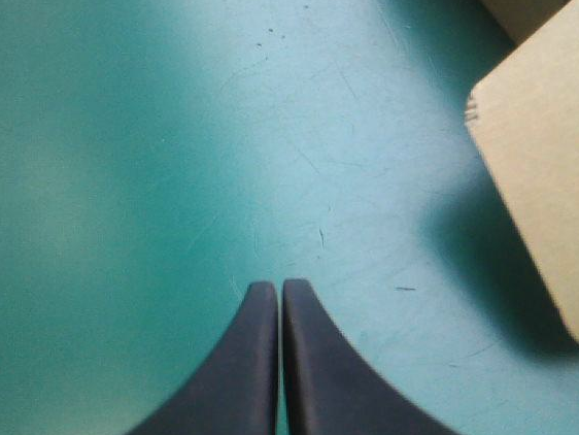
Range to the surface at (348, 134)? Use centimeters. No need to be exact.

Around 30 cm.

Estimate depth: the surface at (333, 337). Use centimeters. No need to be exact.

The camera is 9 cm from the surface at (333, 337).

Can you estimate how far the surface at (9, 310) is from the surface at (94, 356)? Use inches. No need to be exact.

Around 2 in.

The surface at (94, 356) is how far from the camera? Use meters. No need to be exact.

0.26 m or so.

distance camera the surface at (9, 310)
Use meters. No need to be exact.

It's roughly 0.28 m from the lens.

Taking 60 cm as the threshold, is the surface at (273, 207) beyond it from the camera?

no

